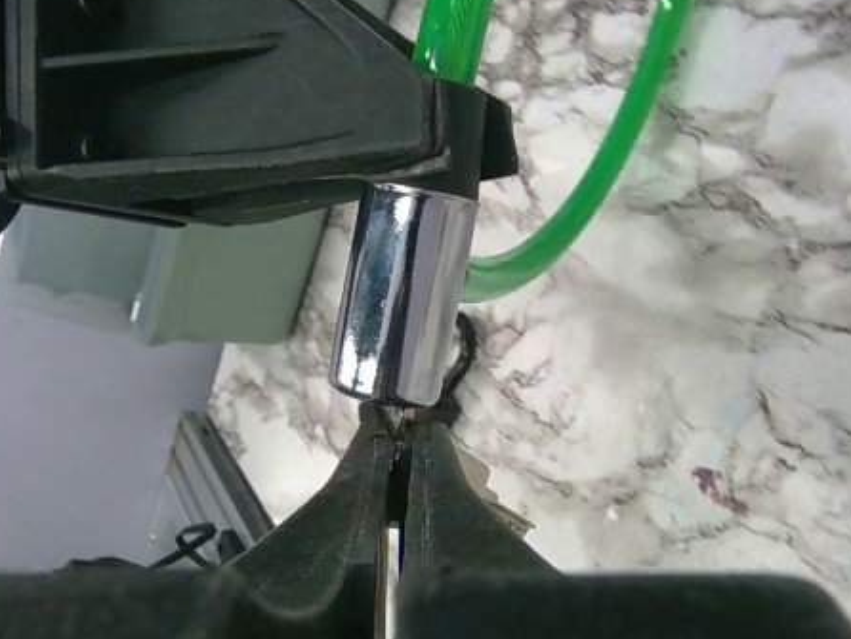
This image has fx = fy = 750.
> How about the chrome cylinder, does it exceed 0.046 meters across? (Y/N)
N
> What's your best estimate of how long the chrome cylinder is, in m? A rough figure will do.
0.04 meters
